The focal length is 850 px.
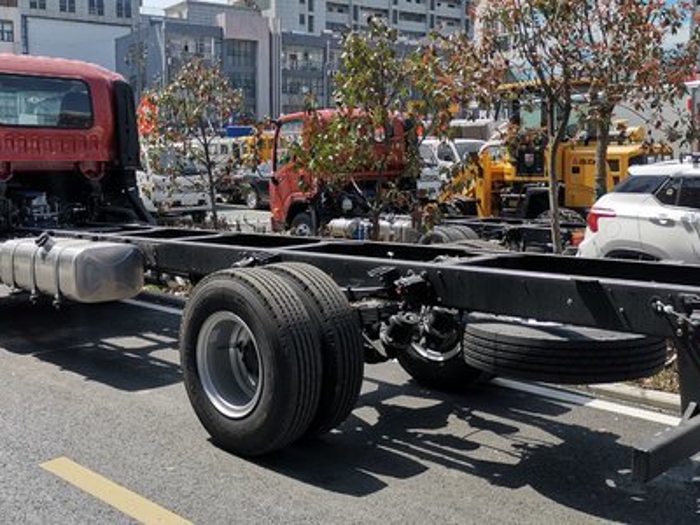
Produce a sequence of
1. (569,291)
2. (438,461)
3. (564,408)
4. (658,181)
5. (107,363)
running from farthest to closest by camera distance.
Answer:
1. (658,181)
2. (107,363)
3. (564,408)
4. (438,461)
5. (569,291)

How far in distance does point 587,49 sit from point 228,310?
5.12m

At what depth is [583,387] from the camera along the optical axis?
20.6 ft

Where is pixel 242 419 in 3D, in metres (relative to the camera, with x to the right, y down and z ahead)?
(-0.61, 0.88, 4.80)

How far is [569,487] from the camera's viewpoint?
14.7ft

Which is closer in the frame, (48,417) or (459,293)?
(459,293)

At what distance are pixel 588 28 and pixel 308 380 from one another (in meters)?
5.49

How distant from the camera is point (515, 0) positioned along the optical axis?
822 centimetres

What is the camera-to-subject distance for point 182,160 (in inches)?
588

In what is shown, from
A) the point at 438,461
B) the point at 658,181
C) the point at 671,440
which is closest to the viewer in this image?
the point at 671,440

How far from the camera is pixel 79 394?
614cm

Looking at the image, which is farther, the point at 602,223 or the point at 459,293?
the point at 602,223

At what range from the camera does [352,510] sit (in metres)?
4.17

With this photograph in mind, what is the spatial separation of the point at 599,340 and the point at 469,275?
758 mm

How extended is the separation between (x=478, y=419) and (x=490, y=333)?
140 cm

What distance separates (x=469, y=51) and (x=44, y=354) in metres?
5.01

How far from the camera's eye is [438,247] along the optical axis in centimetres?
595

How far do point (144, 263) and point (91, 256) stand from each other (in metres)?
0.41

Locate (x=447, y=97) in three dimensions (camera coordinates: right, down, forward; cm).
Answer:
(97, -165, 858)

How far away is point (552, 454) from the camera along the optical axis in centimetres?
499

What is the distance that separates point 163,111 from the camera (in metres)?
13.3

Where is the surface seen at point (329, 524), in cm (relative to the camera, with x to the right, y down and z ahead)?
(-9, 123, 401)

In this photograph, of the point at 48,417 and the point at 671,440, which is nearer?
the point at 671,440
